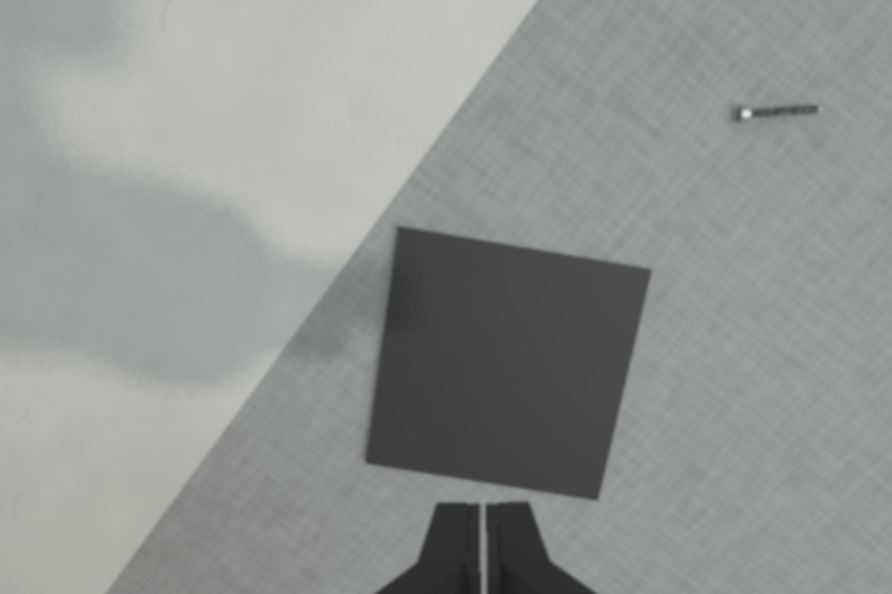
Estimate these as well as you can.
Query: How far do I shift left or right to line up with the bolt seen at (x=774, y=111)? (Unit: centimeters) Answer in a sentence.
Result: With respect to the gripper tips, the lateral displacement of the bolt seen at (x=774, y=111) is 9.5 cm right.
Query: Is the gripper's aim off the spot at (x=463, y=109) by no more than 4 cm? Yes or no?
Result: no
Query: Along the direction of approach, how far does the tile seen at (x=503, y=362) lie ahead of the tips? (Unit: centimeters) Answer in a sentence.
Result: Along the gripper's pointing direction, the tile seen at (x=503, y=362) lies ahead of the fingertips by 11.7 cm.
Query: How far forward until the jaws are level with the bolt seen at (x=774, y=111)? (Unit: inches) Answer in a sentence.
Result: To be level with the bolt seen at (x=774, y=111), the gripper must still advance 4.5 in.
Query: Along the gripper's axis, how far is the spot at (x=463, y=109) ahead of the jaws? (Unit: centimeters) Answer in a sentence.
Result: Along where the gripper points, the separation between its tips and the spot at (x=463, y=109) is 12.0 cm.
